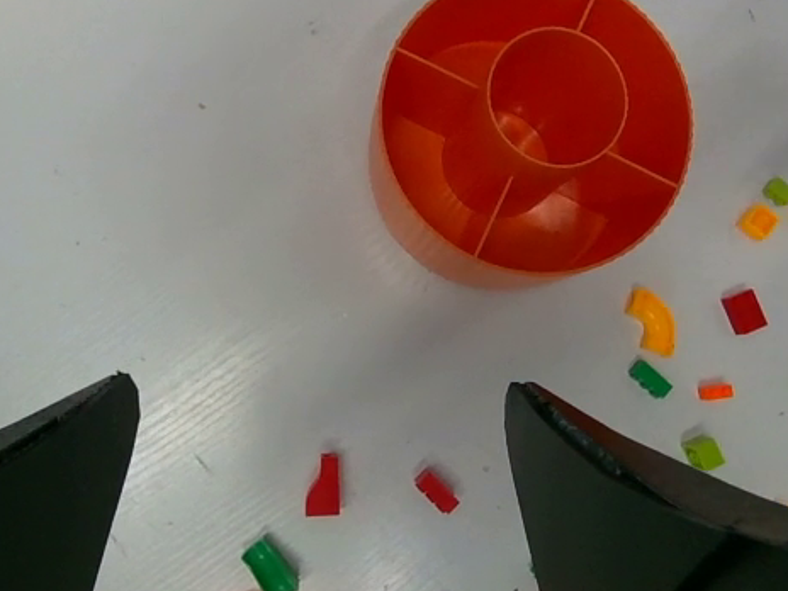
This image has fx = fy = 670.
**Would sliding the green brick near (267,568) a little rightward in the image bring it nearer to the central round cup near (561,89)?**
yes

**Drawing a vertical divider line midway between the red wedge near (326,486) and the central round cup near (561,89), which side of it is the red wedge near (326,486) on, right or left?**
left

